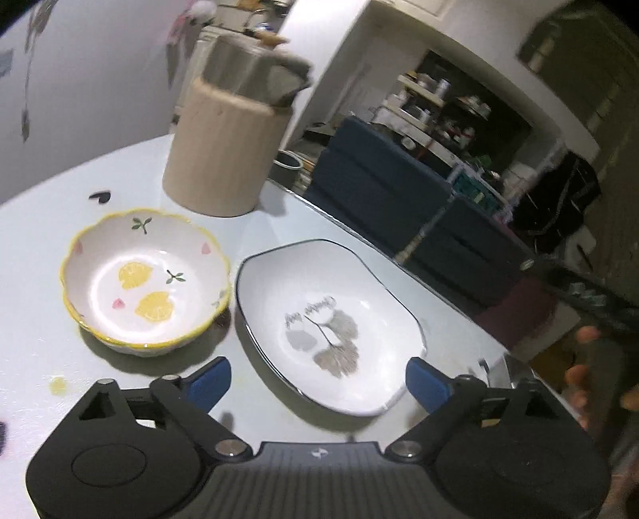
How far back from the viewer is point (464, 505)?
4.1cm

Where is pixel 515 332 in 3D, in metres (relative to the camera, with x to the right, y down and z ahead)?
(1.407, 0.280, 1.820)

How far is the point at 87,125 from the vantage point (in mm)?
521

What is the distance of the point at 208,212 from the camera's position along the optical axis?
360 mm

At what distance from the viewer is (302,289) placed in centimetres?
32.9

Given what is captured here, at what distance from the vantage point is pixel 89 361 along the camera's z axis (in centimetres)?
18.5

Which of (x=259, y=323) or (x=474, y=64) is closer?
(x=259, y=323)

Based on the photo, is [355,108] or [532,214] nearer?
[532,214]

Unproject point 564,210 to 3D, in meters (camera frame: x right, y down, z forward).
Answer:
(1.507, -0.514, 1.338)

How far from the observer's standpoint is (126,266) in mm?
252

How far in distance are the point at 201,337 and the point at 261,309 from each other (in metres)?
0.063

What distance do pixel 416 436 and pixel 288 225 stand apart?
393 mm

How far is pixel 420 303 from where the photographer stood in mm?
463

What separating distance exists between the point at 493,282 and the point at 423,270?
25.1cm

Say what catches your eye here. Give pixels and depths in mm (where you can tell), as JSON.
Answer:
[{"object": "white plate", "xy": [328, 319]}, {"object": "lemon bowl", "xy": [146, 280], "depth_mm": 258}, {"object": "tall beige canister", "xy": [224, 160], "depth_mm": 313}]

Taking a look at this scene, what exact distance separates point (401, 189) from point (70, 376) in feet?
2.734

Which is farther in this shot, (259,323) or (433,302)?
(433,302)

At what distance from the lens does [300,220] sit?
1.482ft
